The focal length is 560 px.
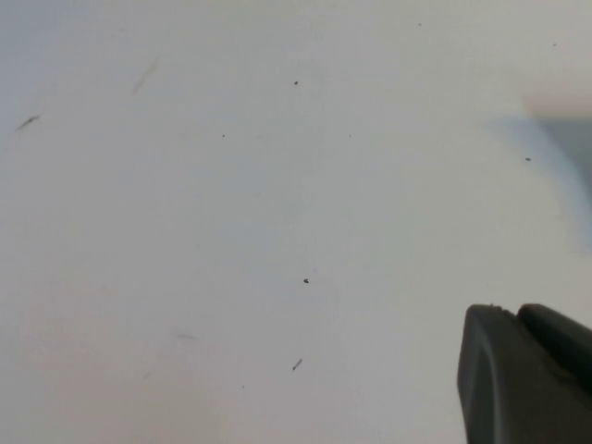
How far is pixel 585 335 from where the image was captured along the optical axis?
95 mm

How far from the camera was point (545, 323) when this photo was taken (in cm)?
10.0

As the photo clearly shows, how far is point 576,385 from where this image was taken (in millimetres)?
79

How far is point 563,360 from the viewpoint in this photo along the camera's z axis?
8.8 centimetres

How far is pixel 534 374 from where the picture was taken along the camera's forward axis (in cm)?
8.1

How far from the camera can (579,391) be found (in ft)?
0.25

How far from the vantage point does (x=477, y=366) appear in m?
0.10

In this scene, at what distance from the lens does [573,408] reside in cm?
7.1
